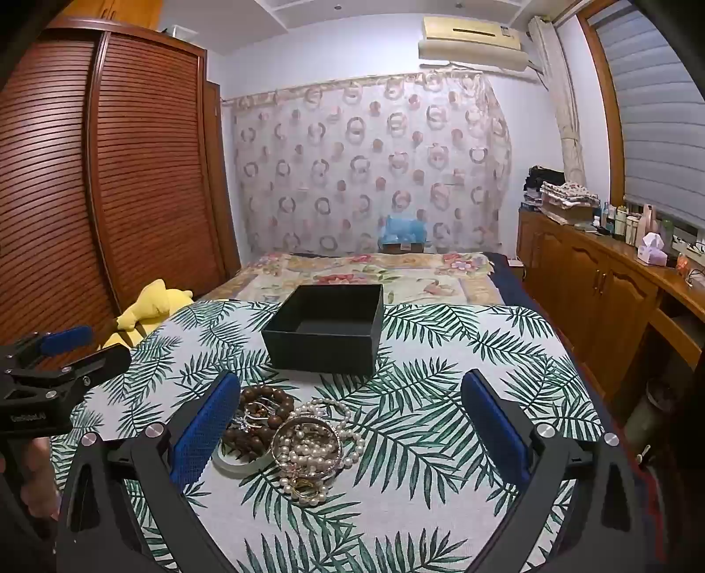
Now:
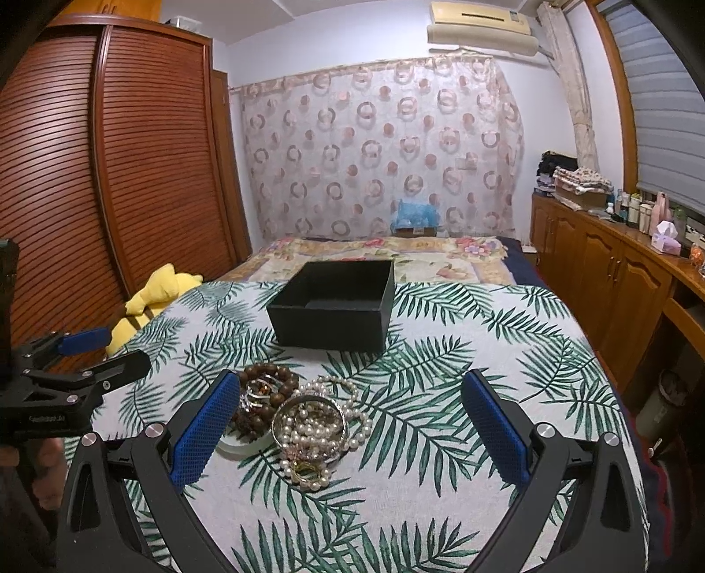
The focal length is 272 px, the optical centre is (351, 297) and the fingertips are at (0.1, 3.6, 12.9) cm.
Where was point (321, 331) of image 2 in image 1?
[314, 354]
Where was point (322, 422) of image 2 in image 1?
[318, 442]
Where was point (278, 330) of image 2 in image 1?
[272, 353]
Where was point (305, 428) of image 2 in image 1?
[302, 448]
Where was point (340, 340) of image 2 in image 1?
[332, 364]
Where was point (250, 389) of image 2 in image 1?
[248, 411]
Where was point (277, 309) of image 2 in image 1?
[272, 333]
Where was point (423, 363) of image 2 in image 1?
[411, 385]
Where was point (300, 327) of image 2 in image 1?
[293, 350]
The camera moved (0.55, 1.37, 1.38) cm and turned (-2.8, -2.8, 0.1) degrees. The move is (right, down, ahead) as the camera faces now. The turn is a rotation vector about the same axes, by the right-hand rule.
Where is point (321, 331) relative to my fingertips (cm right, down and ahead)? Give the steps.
Same point in image 1: (314, 354)
Lens distortion: small
Without the rotation = (314, 354) rotated by (2.8, 2.8, -0.1) degrees = (328, 340)
Parallax in y = 340 − 331 = 9 px, too small to triangulate
Estimated depth ≈ 28.9 cm
Right of the camera = (x − centre x) × depth ÷ focal length = (321 − 351) × 28.9 ÷ 272 = -3.2 cm
Down from the camera = (y − centre y) × depth ÷ focal length = (331 − 297) × 28.9 ÷ 272 = 3.6 cm
From the fingertips = (right, down, depth) − fingertips = (-3.2, 3.6, 28.9) − (0.1, 3.6, 12.9) = (-3.3, 0.0, 16.0) cm
Between the fingers? no
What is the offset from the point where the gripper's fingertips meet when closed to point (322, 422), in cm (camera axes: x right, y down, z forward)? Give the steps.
Same point in image 1: (318, 442)
Lens distortion: too large to triangulate
Estimated depth ≈ 20.4 cm
Right of the camera ≈ -2.3 cm
Down from the camera ≈ 10.1 cm
From the fingertips = (right, down, depth) − fingertips = (-2.3, 10.1, 20.4) − (0.1, 3.6, 12.9) = (-2.4, 6.5, 7.5) cm
Between the fingers? no
